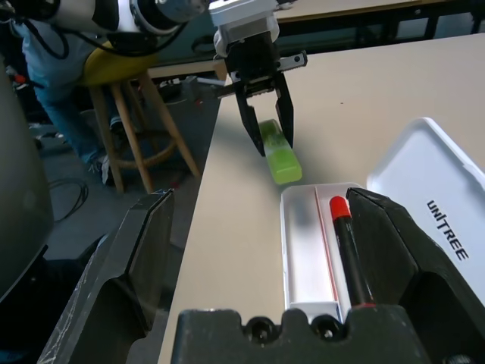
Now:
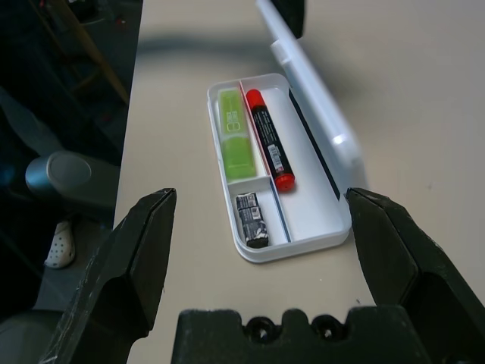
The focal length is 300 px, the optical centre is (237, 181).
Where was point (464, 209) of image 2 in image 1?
out of view
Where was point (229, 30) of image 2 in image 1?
[305, 133]
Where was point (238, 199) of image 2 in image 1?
hidden
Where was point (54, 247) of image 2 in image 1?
hidden
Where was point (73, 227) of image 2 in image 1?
hidden
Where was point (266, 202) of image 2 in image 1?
hidden
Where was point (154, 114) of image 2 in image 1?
[230, 213]
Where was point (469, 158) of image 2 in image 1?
out of view
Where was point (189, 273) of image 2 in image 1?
out of view
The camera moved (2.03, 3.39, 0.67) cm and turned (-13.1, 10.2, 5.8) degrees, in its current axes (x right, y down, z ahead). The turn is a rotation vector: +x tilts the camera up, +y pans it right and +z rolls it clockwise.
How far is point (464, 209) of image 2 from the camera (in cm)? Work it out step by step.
Match in image 1: out of view, so can't triangulate
Depth ≈ 21.6 cm
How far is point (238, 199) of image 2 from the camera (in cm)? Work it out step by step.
Match in image 1: hidden, so can't triangulate
Depth ≈ 23.4 cm
